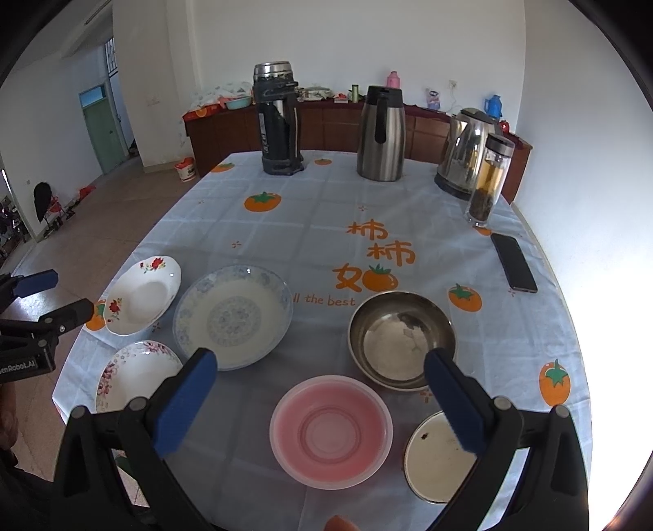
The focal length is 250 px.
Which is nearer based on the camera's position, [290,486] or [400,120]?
[290,486]

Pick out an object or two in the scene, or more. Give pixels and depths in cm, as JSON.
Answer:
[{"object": "white enamel bowl", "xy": [439, 458], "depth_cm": 19.5}, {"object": "table", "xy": [310, 228], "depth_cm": 48.7}, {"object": "pink plastic bowl", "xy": [331, 431], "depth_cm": 24.4}, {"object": "steel bowl", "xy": [402, 339], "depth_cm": 29.4}]

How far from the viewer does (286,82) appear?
0.476 meters

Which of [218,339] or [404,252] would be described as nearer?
[218,339]

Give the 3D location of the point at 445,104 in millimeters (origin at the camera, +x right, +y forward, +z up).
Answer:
(1279, 1825, 1770)

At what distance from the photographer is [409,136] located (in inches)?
74.19

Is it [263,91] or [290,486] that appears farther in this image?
[263,91]

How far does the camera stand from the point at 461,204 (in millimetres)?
554

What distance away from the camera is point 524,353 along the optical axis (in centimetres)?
28.0

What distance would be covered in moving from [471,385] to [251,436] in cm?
25.8

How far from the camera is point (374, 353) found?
28.1 centimetres

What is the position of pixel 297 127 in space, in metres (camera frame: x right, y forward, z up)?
(-0.058, 0.570, 0.401)

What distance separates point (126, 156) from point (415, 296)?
6.902 metres

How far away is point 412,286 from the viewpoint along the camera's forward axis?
381mm

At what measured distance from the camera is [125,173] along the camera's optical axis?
3.514 m

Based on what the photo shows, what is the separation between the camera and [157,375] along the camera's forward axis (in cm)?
28.4

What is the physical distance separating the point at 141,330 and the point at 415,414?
416 mm

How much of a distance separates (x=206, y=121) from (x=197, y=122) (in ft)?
0.385
